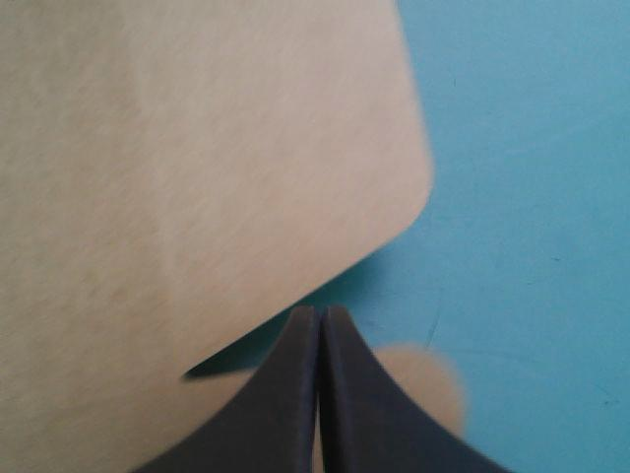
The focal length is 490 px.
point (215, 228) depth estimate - 20.7 centimeters
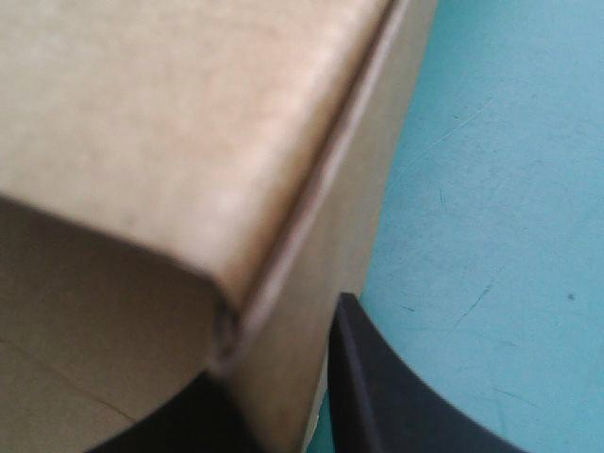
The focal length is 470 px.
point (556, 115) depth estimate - 26.1 centimeters
